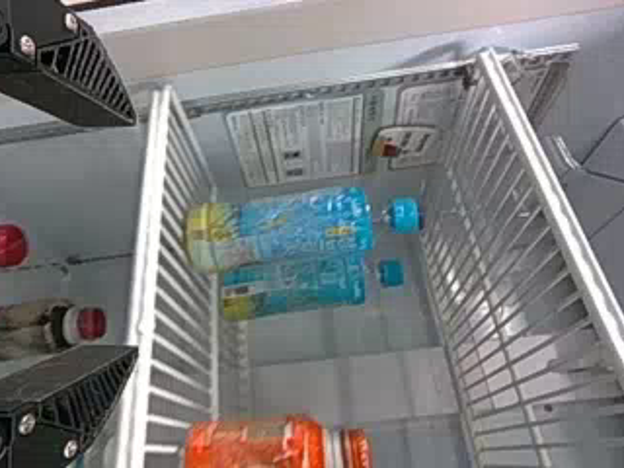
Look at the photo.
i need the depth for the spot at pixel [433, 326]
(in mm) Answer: about 615 mm
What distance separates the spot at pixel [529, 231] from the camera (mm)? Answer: about 367 mm
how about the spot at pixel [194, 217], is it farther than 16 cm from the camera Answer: yep
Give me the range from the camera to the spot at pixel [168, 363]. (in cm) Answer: about 33 cm
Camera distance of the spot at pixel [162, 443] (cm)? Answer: about 29 cm
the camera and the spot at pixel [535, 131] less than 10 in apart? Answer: nope
